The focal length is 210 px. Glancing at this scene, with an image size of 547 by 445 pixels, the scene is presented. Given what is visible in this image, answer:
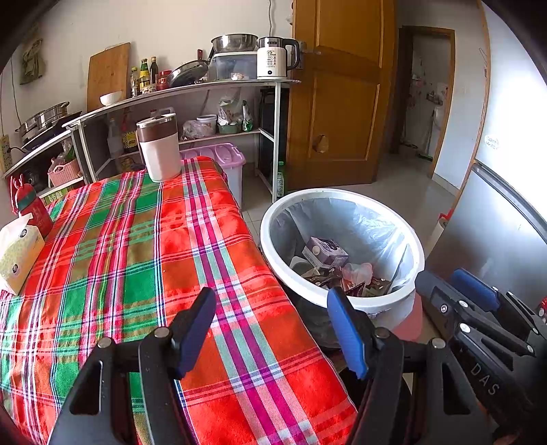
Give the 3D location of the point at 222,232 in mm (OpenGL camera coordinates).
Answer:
(-64, 4, -275)

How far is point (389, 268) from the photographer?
0.308m

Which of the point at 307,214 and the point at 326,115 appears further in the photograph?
the point at 326,115

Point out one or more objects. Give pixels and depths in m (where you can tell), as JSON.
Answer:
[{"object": "red bottle", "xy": [32, 208]}, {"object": "brown-and-white tumbler", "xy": [158, 147], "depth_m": 0.347}, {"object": "plaid tablecloth", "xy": [136, 246], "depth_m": 0.250}]

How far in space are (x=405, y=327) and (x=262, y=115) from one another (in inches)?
52.36

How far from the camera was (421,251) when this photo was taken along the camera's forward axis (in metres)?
0.248

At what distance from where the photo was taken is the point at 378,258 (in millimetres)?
336

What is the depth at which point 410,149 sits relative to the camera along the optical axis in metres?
2.427

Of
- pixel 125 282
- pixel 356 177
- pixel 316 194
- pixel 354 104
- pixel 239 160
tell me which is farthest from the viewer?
pixel 356 177

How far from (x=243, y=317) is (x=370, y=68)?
1530mm

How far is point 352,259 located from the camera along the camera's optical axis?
383 millimetres

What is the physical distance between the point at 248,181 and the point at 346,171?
28.23 inches

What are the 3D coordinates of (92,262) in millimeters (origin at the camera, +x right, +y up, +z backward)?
(-255, -38, -220)

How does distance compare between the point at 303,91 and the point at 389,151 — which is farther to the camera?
the point at 389,151

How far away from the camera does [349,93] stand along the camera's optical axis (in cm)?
103.9

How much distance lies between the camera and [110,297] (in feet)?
0.608

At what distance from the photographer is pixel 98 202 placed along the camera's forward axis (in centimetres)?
34.1

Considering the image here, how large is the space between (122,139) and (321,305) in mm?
1353
